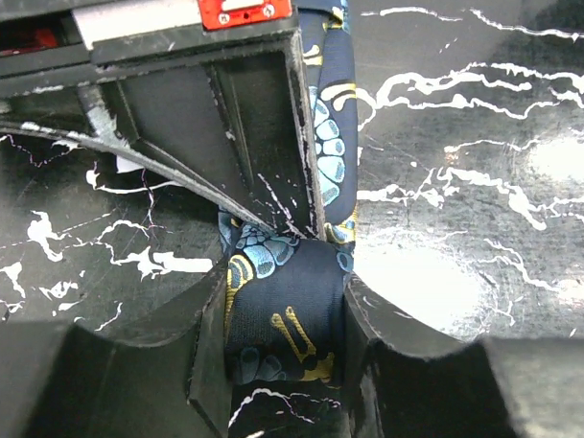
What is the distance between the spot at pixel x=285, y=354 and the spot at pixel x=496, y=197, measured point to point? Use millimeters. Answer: 124 millimeters
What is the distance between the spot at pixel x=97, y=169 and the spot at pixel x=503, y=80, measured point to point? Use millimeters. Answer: 201 millimeters
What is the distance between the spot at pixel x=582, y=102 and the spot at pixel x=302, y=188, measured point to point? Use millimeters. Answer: 166 millimeters
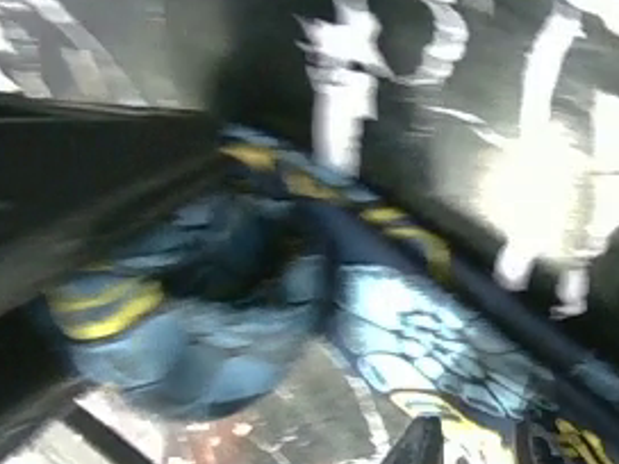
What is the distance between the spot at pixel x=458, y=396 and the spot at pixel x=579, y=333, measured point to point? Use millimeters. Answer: 28 millimeters
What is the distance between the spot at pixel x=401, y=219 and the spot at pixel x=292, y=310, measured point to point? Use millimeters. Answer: 23 millimeters
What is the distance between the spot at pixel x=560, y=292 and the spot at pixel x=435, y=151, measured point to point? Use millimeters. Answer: 28 millimeters
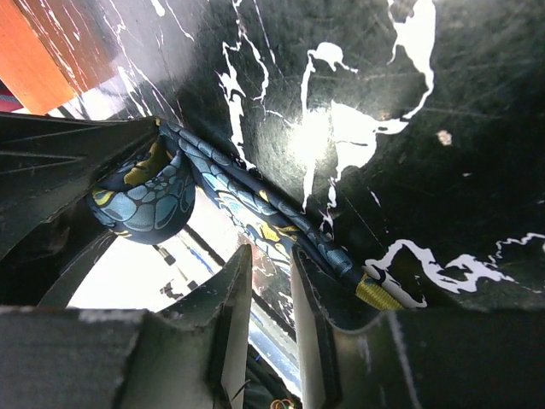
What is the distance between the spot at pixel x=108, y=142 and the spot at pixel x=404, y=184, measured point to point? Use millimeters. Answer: 134 millimeters
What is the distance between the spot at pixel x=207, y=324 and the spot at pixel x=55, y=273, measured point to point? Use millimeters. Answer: 132 millimeters
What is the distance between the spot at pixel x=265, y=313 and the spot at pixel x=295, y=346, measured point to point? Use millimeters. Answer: 45 millimeters
